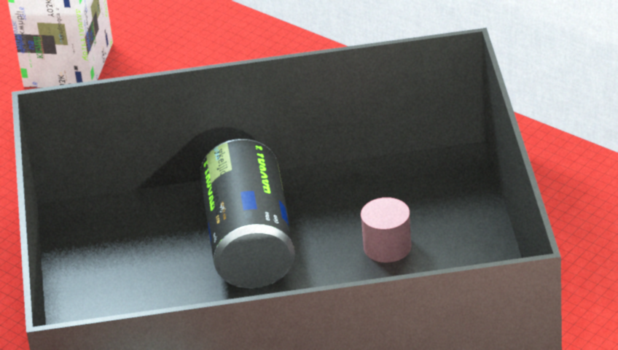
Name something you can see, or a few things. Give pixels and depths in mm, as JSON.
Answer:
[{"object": "can", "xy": [246, 214], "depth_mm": 2001}]

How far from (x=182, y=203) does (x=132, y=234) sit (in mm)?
55

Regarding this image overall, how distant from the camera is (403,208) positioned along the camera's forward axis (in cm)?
203.8

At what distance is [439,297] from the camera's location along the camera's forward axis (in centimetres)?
186.5

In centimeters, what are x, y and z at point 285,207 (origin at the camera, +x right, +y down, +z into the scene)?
(-1.9, 2.7, 204.0)

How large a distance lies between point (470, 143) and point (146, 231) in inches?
11.55

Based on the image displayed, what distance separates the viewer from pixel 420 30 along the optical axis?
275.0 centimetres

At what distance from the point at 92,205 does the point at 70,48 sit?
178 mm

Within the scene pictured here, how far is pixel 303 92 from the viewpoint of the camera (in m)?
2.100

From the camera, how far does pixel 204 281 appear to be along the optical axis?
80.37 inches

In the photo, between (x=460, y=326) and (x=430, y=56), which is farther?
(x=430, y=56)

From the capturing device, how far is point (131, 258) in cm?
207.0

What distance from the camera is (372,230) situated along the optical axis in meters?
2.025

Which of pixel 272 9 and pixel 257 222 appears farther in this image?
pixel 272 9

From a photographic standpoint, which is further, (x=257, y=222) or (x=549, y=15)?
(x=549, y=15)

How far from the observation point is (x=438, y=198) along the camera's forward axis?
82.75 inches

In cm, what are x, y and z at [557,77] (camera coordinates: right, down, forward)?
(26.4, -10.4, 265.4)

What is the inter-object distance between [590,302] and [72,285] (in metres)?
0.424
